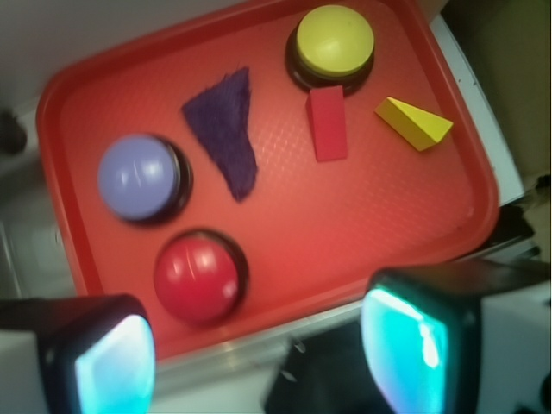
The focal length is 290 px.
> Can you tell if pixel (517, 41) is more than 10 cm away from the camera?
A) No B) Yes
B
> How far back from the lens is pixel (218, 139)?
A) 18.5 cm B) 12.6 cm C) 39.9 cm D) 27.2 cm
D
> In terms of distance to the camera, which is greater: pixel (528, 53) or pixel (22, 90)?
A) pixel (22, 90) B) pixel (528, 53)
A
> Can you tell if pixel (127, 186) is more than 10 cm away from the camera?
A) No B) Yes
B
> From where this photo was taken, how far away is pixel (85, 65)?
A) 63.2 cm B) 18.2 cm C) 41.7 cm D) 27.6 cm
D
> What's the depth to pixel (67, 118)?
A) 42.2 cm B) 28.6 cm C) 91.7 cm D) 62.2 cm
B
> Please give distance of pixel (528, 53) from pixel (67, 118).
A) 46.8 cm B) 72.8 cm
A
